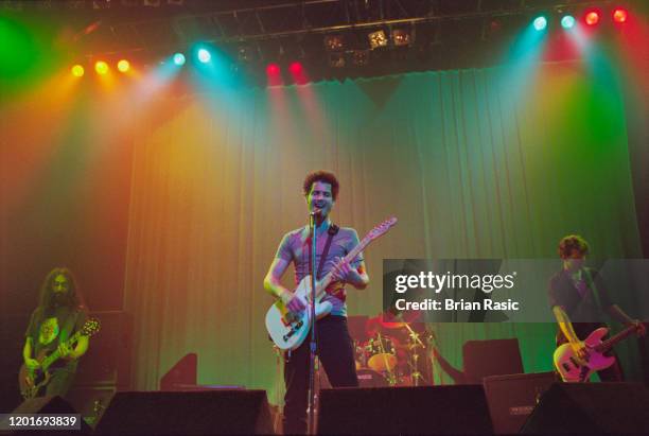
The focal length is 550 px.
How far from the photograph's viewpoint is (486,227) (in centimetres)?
780

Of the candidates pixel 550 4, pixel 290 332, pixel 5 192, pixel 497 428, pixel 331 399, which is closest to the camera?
pixel 331 399

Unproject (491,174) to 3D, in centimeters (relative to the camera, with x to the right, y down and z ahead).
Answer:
(242, -63, 796)

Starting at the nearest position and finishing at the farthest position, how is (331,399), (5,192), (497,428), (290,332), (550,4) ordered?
(331,399)
(290,332)
(497,428)
(550,4)
(5,192)

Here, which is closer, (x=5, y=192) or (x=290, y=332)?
(x=290, y=332)

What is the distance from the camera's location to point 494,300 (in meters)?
7.53

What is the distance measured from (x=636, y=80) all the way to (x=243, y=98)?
5688mm

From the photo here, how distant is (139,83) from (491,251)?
19.5 ft

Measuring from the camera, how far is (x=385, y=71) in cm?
830

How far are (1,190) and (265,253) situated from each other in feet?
13.4

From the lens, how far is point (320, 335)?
142 inches

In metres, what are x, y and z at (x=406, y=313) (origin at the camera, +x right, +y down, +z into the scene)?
(1.08, 1.25, 7.22)

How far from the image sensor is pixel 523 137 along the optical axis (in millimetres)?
8008

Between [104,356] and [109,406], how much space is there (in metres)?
5.14

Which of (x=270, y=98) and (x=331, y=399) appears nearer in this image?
(x=331, y=399)

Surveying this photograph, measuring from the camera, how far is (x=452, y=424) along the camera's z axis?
248 cm

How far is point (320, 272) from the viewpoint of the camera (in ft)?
12.3

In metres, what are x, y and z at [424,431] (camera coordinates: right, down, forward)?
(0.45, 0.96, 2.47)

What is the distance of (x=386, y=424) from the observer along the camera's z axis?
8.16 ft

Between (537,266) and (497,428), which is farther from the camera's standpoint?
(537,266)

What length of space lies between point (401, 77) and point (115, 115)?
4541 mm

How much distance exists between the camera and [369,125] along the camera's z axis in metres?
8.34

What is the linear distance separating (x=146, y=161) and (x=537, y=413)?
727cm
